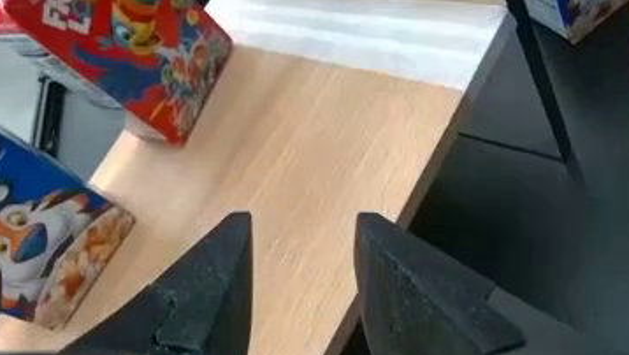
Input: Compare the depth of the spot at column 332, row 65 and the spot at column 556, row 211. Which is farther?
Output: spot at column 556, row 211
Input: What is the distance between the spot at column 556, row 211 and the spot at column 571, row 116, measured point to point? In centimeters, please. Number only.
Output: 6.5
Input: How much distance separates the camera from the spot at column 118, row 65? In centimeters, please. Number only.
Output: 26.7
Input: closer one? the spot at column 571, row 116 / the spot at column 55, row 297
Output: spot at column 55, row 297
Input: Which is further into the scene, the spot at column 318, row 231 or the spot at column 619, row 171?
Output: spot at column 619, row 171
